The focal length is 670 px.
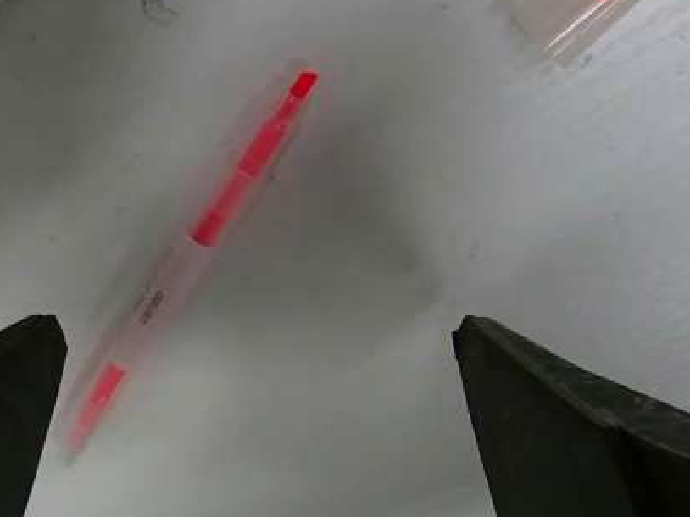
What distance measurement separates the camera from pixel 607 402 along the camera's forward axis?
0.095 metres

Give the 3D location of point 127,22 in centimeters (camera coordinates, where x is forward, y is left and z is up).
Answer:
(12.7, 4.3, 4.6)

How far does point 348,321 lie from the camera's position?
0.169 meters

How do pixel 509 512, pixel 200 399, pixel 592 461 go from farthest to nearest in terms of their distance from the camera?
pixel 200 399 > pixel 509 512 > pixel 592 461

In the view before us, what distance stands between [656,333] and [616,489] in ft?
0.318

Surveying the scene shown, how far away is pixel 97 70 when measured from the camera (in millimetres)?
132

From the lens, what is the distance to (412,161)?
143 millimetres

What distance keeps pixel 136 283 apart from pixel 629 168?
116mm

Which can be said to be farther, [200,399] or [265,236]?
[200,399]

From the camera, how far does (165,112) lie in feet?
0.450

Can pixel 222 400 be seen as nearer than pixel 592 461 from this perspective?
No

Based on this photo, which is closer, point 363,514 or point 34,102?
point 34,102

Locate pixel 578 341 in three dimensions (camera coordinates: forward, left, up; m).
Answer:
(0.172, -0.058, -0.021)

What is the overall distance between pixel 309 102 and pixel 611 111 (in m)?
0.060

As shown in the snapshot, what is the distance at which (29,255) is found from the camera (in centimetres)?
15.9

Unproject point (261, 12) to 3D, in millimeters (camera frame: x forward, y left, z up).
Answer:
(125, 16, 47)

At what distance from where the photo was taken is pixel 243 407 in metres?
0.189

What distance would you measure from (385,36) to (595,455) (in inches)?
3.24

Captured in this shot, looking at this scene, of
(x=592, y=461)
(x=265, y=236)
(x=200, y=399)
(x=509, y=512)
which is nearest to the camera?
(x=592, y=461)

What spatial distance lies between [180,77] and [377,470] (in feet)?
0.430

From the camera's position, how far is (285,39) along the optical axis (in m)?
0.128

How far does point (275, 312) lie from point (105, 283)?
44 mm

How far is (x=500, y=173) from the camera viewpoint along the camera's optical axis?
0.474 feet
